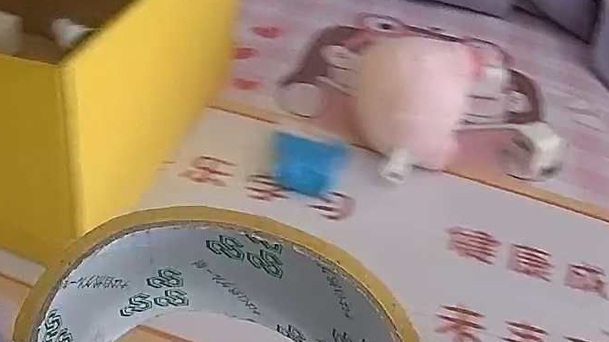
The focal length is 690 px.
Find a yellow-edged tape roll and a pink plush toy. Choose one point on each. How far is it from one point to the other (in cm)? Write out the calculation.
Yellow-edged tape roll: at (169, 259), depth ≈ 14.9 cm
Pink plush toy: at (413, 81), depth ≈ 38.7 cm
Gap across the image ≈ 15.2 cm
Depth gap = 38.7 - 14.9 = 23.8 cm
Total distance = √(gap across the image² + depth gap²) = √(15.2² + 23.8²) = 28.2 cm
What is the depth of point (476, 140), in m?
0.460
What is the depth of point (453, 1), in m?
0.629
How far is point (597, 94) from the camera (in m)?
0.535
